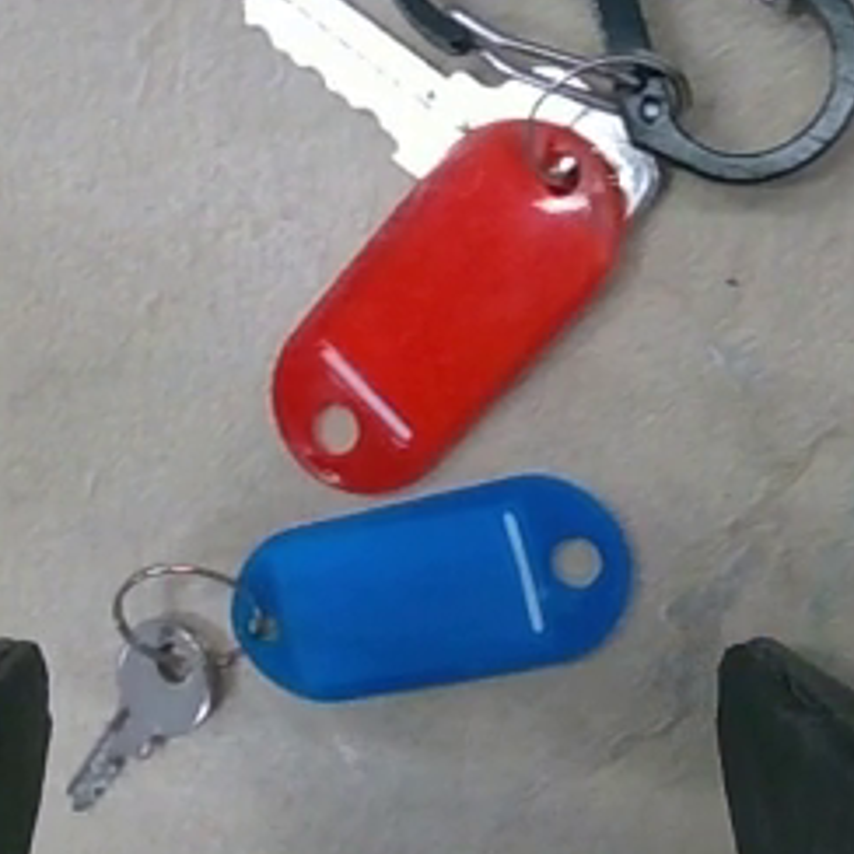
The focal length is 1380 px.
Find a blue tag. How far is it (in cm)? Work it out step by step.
Position in the image: (488, 579)
Endpoints: (240, 636), (626, 550)
Size in pixels = sqrt((626 - 240)^2 + (636 - 550)^2) = 395 px
True size ≈ 4.8 cm
Distance = focal length * true size / size in pixels = 1380 * 4.8 / 395 = 16.8 cm
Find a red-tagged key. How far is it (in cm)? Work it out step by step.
Position in the image: (488, 260)
Endpoints: (301, 463), (591, 145)
Size in pixels = sqrt((591 - 301)^2 + (463 - 145)^2) = 430 px
True size ≈ 4.9 cm
Distance = focal length * true size / size in pixels = 1380 * 4.9 / 430 = 15.7 cm
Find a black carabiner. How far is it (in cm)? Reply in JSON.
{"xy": [642, 85], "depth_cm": 13.6}
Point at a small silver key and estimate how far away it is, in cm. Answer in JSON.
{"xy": [169, 680], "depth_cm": 17.6}
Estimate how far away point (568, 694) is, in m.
0.16
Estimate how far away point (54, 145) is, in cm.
16.6
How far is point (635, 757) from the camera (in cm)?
16.0
